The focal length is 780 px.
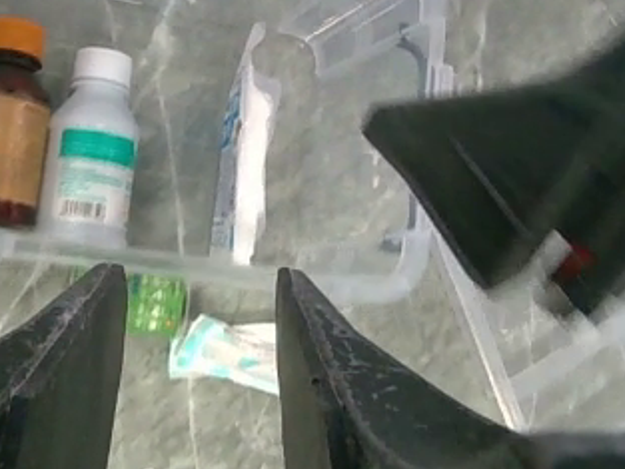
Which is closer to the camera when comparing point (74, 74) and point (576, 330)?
point (74, 74)

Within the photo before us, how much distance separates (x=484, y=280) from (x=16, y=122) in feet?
0.74

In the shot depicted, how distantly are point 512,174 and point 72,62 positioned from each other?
0.26m

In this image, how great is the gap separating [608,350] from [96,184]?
368 millimetres

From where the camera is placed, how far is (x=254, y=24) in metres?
0.46

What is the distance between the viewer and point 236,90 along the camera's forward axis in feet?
1.36

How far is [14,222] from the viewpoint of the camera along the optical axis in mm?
348

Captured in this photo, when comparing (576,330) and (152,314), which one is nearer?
(152,314)

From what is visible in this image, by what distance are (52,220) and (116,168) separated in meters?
0.04

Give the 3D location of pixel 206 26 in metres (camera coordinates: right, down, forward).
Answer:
(-0.061, -0.120, 0.441)

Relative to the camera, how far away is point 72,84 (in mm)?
379

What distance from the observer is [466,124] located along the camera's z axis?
24.9 cm

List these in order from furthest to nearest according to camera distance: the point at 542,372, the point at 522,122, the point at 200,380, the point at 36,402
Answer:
the point at 542,372 > the point at 200,380 > the point at 522,122 > the point at 36,402

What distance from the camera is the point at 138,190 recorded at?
1.370 feet

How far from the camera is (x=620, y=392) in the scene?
0.55 metres

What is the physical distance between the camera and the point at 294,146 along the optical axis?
46.1 cm

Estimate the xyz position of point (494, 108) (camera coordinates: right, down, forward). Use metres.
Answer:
(0.054, -0.038, 0.241)

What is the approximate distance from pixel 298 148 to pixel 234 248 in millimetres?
126

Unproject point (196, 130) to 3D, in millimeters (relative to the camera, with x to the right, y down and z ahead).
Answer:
(-66, -59, 435)

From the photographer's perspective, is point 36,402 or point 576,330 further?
point 576,330

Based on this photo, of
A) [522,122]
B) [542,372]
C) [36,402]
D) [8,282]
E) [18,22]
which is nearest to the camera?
[36,402]

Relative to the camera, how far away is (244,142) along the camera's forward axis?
359mm

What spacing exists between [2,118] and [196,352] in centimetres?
15.6
